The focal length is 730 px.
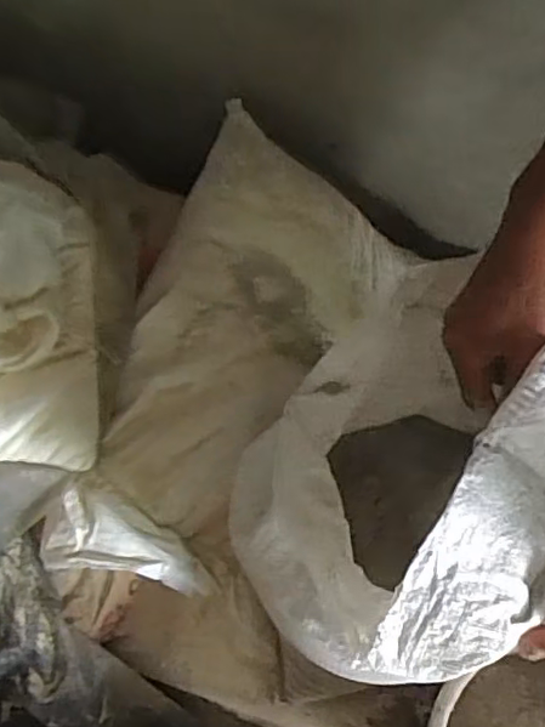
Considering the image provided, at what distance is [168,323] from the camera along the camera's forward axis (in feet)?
2.604

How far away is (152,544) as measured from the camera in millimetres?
744

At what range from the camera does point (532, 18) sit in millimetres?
673

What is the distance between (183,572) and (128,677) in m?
0.130

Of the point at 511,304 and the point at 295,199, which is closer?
the point at 511,304

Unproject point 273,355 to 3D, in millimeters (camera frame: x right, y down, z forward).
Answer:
(2, -4, 788)

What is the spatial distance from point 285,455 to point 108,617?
0.382 m

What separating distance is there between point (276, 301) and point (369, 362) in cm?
27.6

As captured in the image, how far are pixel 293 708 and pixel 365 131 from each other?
65.8 centimetres

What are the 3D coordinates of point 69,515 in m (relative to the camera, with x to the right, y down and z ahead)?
(-0.205, 0.157, 0.736)

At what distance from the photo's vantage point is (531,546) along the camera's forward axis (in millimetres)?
448

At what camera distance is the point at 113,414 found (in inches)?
30.17

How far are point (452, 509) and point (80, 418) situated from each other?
43.3cm

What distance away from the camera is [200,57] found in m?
0.825

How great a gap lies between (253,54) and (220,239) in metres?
0.189

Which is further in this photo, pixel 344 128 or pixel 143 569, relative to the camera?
pixel 344 128

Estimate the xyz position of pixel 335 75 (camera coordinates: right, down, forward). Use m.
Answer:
(0.067, -0.287, 0.803)

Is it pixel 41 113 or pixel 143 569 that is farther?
pixel 41 113

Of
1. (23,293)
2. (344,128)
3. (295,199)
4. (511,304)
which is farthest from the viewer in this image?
(344,128)

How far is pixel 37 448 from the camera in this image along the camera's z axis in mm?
728

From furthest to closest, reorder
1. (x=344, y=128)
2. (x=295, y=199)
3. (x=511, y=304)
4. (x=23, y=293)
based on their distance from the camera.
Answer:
1. (x=344, y=128)
2. (x=295, y=199)
3. (x=23, y=293)
4. (x=511, y=304)

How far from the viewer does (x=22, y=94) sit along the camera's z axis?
0.854 m

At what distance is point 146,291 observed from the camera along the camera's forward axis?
0.803 meters
